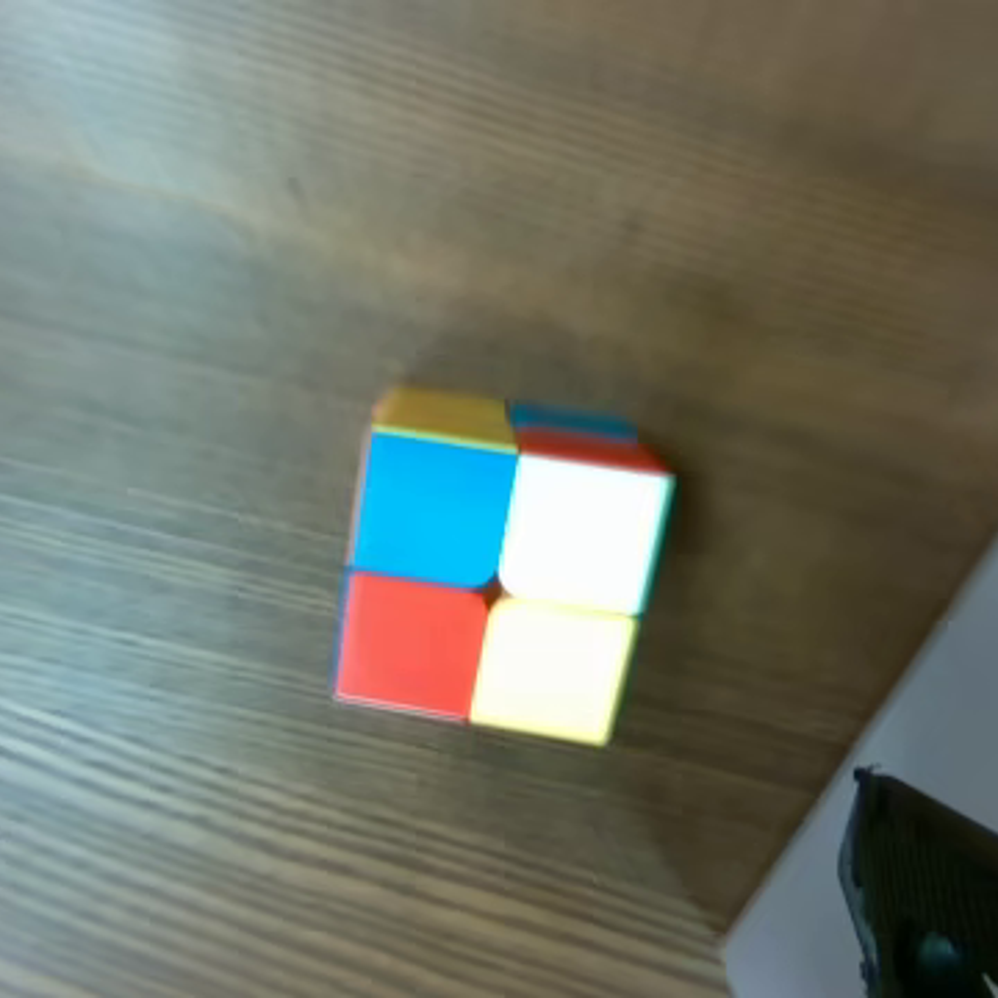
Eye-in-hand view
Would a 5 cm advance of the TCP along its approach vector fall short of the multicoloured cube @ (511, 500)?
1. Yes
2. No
1. Yes
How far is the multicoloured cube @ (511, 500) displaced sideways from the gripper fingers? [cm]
Right by 1.6 cm.
